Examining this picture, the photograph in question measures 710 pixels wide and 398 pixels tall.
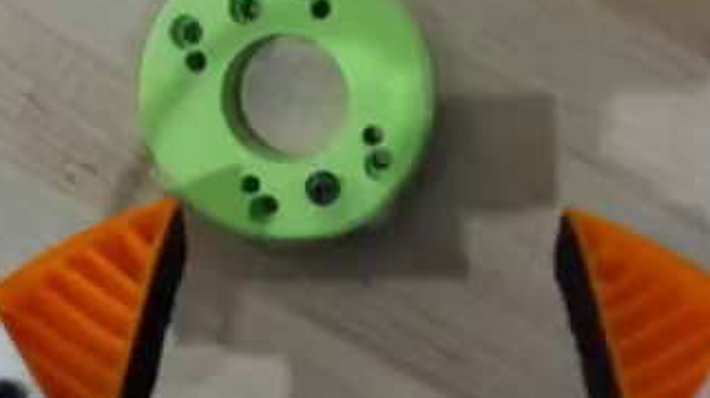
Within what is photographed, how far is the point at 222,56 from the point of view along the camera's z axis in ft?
0.77

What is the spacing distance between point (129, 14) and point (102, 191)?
0.189ft

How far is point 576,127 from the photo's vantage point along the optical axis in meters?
0.26

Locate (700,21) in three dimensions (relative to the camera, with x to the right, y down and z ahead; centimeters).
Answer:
(10.6, -5.5, 24.9)

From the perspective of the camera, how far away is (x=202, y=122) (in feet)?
0.79

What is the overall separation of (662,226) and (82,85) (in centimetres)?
19.1

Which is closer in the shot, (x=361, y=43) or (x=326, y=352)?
(x=361, y=43)

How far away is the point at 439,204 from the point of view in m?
0.26

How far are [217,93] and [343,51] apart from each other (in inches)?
1.53

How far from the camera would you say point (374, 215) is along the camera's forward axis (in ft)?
0.81

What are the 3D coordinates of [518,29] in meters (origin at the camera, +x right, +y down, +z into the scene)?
(0.051, -0.053, 0.251)

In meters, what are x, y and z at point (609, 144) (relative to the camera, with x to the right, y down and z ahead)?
(0.080, -0.017, 0.257)

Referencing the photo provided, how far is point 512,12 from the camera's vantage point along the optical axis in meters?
0.25

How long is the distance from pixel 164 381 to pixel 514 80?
153 mm

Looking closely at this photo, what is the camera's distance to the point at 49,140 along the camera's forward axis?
26.2 centimetres

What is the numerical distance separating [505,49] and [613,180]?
5.4 cm

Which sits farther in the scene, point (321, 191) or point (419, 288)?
point (419, 288)

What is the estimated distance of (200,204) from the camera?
0.802 feet

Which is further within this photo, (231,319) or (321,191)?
(231,319)

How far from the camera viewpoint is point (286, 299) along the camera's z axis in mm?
269

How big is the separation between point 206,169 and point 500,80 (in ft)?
0.31
